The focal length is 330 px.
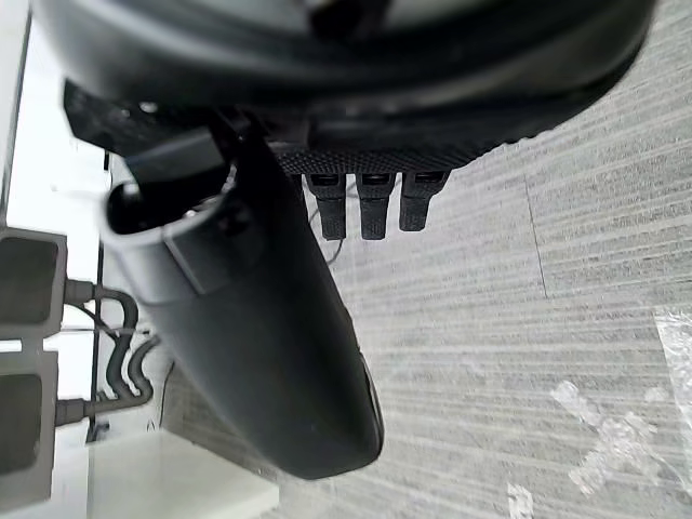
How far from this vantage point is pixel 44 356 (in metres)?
0.789

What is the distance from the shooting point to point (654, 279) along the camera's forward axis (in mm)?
472

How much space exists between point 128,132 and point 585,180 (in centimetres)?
66.1

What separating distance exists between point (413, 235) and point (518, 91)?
73.5 cm

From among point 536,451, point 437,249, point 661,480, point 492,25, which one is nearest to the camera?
point 492,25

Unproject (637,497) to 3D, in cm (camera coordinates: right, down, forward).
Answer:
(42.3, 34.0, 46.4)

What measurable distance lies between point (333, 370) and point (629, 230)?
2.026ft

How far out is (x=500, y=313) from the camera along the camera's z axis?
2.045 ft

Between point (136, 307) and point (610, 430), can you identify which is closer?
point (610, 430)

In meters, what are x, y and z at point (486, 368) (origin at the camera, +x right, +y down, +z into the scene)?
(0.264, 0.198, 0.635)

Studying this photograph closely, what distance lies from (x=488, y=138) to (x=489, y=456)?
2.355ft

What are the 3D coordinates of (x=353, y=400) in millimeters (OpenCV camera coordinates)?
(0, 28, 68)

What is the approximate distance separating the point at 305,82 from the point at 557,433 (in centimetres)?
68.4

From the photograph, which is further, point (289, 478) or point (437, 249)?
point (289, 478)

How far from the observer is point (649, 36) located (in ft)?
1.581

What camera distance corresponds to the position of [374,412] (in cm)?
7.9

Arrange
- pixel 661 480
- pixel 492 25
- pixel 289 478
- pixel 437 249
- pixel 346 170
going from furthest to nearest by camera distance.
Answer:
pixel 289 478, pixel 437 249, pixel 661 480, pixel 346 170, pixel 492 25

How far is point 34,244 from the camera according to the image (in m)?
0.807

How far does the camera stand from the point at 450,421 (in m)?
0.678

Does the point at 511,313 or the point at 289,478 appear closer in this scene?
the point at 511,313

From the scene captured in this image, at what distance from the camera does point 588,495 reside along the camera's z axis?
506 millimetres

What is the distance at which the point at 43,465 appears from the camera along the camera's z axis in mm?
744

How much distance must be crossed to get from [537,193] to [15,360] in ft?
3.866
